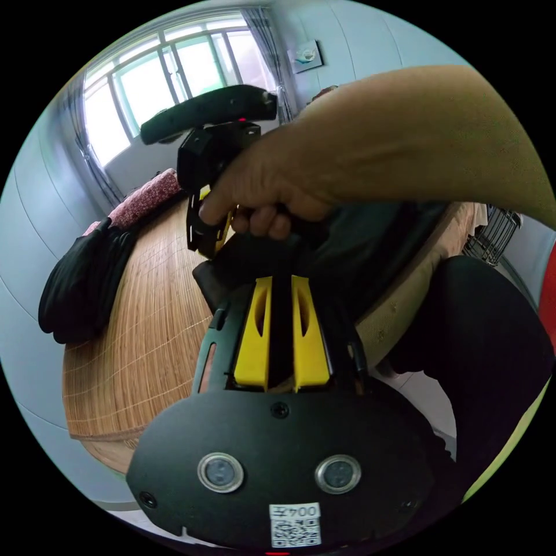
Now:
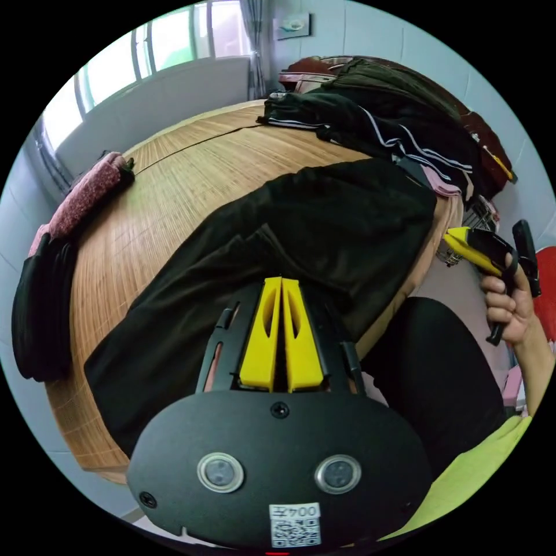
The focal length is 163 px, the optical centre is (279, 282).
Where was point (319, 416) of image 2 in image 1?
on the gripper
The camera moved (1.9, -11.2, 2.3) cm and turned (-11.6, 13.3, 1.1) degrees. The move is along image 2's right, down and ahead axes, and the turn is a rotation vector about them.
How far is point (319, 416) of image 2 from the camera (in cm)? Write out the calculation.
In image 1: it moves with the camera, so can't triangulate
Depth by eye ≈ 4.3 cm
